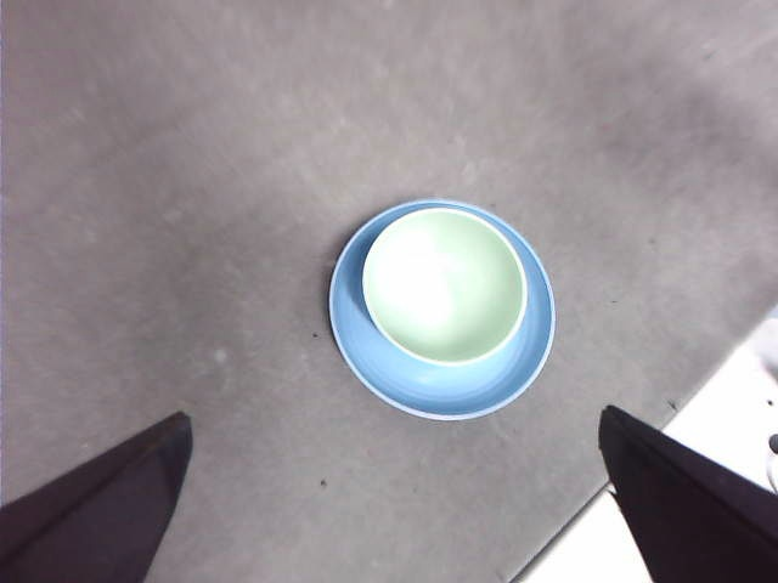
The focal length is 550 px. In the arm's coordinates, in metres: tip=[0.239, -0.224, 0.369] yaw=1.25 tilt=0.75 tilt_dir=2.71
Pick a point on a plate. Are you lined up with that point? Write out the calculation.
Plate: pixel (474, 389)
Spot straight below the gripper: (356, 493)
Offset right in the picture ≈ 0.099 m
Offset up in the picture ≈ 0.083 m
Picture right, in the arm's axes = (cos(yaw), sin(yaw)) = (cos(1.25), sin(1.25)) = (0.315, 0.949)
Picture up, in the arm's axes = (-sin(yaw), cos(yaw)) = (-0.949, 0.315)
Move = offset right × picture right + offset up × picture up = 0.099 × (0.315, 0.949) + 0.083 × (-0.949, 0.315) = (-0.048, 0.120) m
Target = tip + move = (0.239, -0.224) + (-0.048, 0.120) = (0.191, -0.104) m
Length of the move = √((-0.048)² + 0.120²) = 0.129 m
Lined up (within 0.02 m)? 0.129 ≥ 0.02, so no
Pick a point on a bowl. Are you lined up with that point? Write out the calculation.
Bowl: pixel (446, 286)
Spot straight below the gripper: (356, 493)
Offset right in the picture ≈ 0.077 m
Offset up in the picture ≈ 0.176 m
Picture right, in the arm's axes = (cos(yaw), sin(yaw)) = (cos(1.25), sin(1.25)) = (0.315, 0.949)
Picture up, in the arm's axes = (-sin(yaw), cos(yaw)) = (-0.949, 0.315)
Move = offset right × picture right + offset up × picture up = 0.077 × (0.315, 0.949) + 0.176 × (-0.949, 0.315) = (-0.143, 0.129) m
Target = tip + move = (0.239, -0.224) + (-0.143, 0.129) = (0.096, -0.095) m
Length of the move = √((-0.143)² + 0.129²) = 0.193 m
Lined up (within 0.02 m)? 0.193 ≥ 0.02, so no
